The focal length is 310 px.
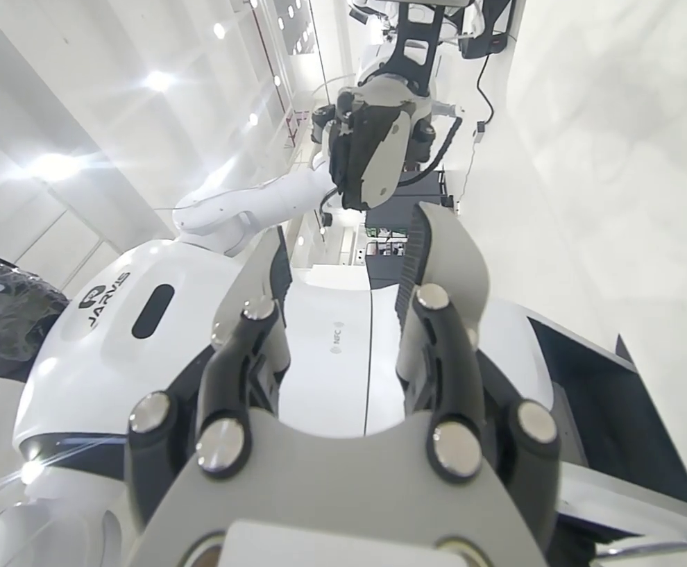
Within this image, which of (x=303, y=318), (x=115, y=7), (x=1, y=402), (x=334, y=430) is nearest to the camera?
(x=334, y=430)

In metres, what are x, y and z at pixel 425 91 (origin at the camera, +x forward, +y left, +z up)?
(0.239, -0.071, 0.165)

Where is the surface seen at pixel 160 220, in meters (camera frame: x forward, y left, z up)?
(4.455, 2.713, 0.960)

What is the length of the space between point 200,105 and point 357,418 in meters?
5.737

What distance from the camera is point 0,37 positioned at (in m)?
2.713

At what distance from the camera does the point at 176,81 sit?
4158 mm

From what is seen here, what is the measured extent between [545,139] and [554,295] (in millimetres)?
1686

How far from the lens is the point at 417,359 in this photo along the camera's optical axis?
9.0 cm

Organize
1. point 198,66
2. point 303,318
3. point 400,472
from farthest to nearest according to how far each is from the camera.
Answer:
point 198,66 → point 303,318 → point 400,472

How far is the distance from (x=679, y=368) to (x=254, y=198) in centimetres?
58.4

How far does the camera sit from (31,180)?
10.991 ft

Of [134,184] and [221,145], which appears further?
[221,145]

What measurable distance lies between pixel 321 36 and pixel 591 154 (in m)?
6.967

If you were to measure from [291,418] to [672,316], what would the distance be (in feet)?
1.100

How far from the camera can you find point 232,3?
477.6 centimetres

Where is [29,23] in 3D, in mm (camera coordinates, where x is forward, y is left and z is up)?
(2788, 3322, 2727)

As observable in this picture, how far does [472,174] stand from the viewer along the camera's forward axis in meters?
3.399

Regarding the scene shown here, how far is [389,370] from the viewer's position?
37.2 cm

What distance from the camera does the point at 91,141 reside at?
140.44 inches

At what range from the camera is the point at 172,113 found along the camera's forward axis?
13.841 ft

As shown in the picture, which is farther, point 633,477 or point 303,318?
point 633,477

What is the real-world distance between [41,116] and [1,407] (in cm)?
294.5
